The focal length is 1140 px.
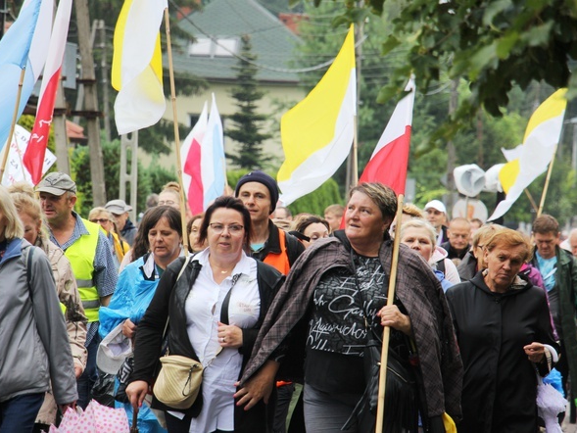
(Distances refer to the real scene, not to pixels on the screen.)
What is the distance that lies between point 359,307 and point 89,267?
257cm

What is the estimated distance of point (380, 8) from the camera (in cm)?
327

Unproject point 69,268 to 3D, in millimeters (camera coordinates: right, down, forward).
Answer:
(-1252, 299, 6485)

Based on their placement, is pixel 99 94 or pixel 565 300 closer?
pixel 565 300

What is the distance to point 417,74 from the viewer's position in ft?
9.96

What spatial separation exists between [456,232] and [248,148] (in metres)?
46.0

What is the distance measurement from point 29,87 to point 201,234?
3677 millimetres

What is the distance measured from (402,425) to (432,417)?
0.53 ft

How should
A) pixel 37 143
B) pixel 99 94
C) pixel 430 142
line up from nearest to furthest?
1. pixel 430 142
2. pixel 37 143
3. pixel 99 94

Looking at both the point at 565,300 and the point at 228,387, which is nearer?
the point at 228,387

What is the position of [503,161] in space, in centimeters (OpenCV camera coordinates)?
(975, -252, 5175)

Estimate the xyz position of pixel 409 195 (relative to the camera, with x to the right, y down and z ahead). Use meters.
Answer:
(3.19, -0.55, 29.93)

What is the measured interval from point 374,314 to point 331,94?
14.3ft

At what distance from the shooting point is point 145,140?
144ft

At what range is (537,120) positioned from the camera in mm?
12493

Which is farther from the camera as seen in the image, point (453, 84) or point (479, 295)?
point (453, 84)

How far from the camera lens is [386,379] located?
5.32m

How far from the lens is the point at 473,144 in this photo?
162ft

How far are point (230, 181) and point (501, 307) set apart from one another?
28271mm

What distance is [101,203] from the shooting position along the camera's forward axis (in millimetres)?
17686

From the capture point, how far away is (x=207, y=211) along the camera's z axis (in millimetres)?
5857

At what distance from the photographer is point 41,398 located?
558 cm

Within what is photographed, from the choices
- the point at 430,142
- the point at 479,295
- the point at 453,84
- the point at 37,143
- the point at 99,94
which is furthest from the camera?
the point at 99,94
